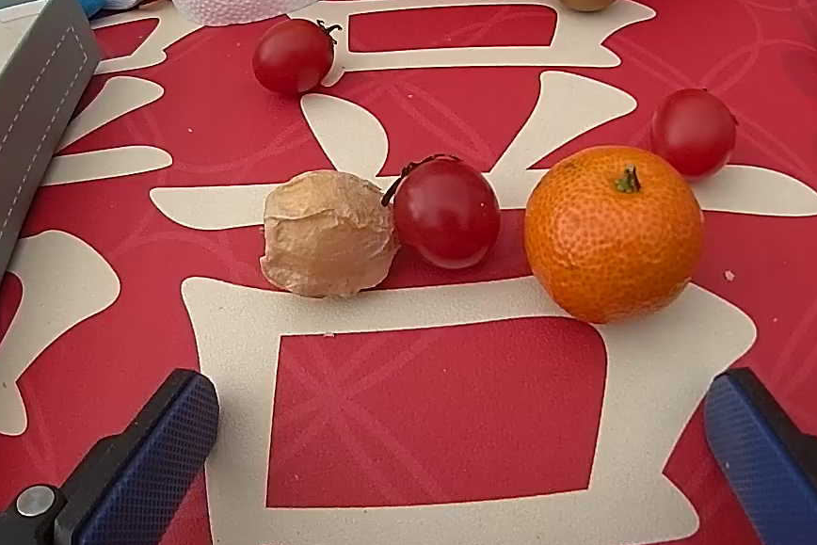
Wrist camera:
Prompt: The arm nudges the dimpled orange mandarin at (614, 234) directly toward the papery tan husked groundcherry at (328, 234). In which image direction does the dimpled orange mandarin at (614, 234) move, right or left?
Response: left

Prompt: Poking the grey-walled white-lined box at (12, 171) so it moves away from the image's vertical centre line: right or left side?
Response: right

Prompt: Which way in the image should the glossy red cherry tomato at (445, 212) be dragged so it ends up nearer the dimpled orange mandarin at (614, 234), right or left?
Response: right

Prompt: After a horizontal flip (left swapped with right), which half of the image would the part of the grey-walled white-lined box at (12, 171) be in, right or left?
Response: right

